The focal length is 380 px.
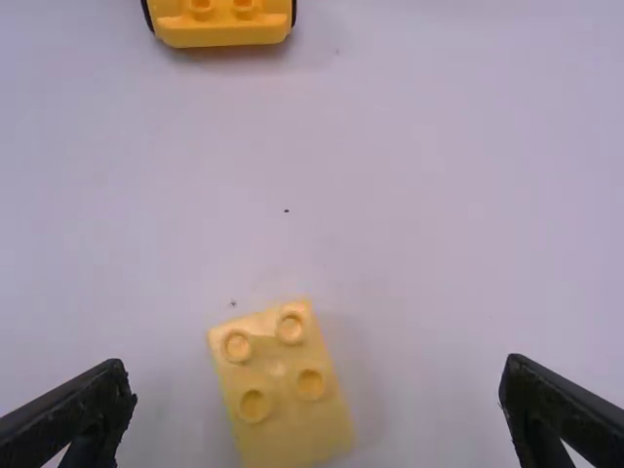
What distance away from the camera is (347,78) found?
169 mm

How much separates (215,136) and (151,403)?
0.098 metres

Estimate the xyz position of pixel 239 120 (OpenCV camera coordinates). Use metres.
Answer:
(-0.030, -0.048, 0.155)

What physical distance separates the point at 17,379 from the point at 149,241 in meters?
0.056

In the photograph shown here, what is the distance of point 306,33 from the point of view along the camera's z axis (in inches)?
6.87

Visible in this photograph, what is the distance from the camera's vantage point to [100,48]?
0.518 feet

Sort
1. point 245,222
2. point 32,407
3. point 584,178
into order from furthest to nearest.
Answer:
point 584,178
point 245,222
point 32,407

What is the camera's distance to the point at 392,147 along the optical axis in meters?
0.160

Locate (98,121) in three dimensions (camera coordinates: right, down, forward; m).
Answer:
(-0.083, -0.045, 0.147)

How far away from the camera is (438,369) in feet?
0.435

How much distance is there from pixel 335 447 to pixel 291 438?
14 mm

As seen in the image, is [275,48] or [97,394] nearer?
[97,394]

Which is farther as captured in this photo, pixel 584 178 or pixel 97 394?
pixel 584 178

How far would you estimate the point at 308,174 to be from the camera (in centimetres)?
15.1

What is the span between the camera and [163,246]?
134 millimetres

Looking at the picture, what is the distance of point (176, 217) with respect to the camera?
0.453ft

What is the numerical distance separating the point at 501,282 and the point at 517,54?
0.120 meters
